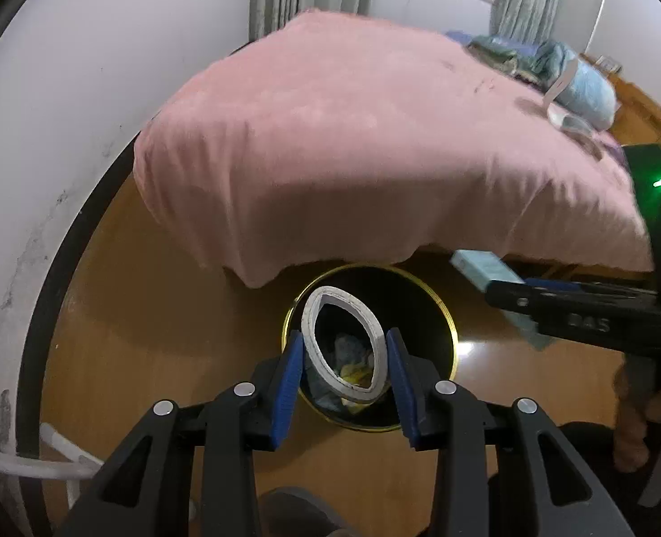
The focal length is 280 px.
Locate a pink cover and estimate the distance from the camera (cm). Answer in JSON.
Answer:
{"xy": [376, 125], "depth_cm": 33.7}

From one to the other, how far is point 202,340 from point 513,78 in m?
1.954

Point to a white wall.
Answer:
(71, 89)

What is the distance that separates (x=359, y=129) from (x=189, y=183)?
242mm

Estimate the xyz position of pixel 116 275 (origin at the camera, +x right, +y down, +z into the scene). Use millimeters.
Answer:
(-627, 21, 630)

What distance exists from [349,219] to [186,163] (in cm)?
24.2

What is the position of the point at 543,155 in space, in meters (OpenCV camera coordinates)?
(0.384, -0.207, 0.358)

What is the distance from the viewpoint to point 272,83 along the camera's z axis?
405 millimetres

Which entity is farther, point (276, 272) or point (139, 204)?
point (139, 204)

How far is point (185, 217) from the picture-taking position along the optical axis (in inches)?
15.24

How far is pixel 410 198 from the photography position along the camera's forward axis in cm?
34.3

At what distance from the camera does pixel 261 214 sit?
34.2 centimetres

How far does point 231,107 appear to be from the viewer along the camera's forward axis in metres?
0.336

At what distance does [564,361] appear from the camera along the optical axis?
60.7cm

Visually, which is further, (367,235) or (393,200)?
(367,235)

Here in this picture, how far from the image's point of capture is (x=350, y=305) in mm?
150

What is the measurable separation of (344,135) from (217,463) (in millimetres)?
348

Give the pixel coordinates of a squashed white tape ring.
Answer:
[313,332]

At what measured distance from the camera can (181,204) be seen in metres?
0.367

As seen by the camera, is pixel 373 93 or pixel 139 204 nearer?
pixel 373 93

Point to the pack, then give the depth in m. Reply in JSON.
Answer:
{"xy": [489, 269], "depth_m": 0.195}
